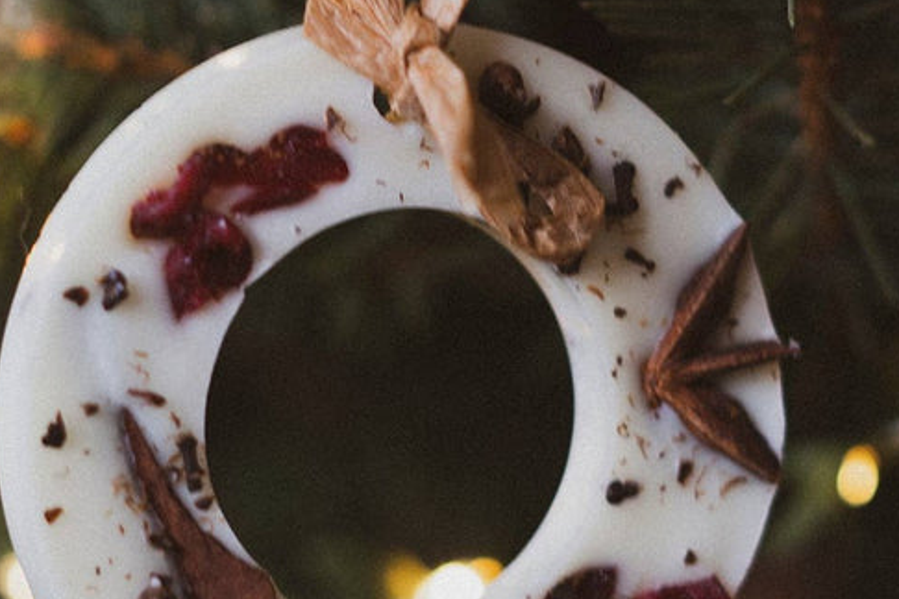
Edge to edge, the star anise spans 20 millimetres.
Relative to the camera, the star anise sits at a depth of 227 millimetres.
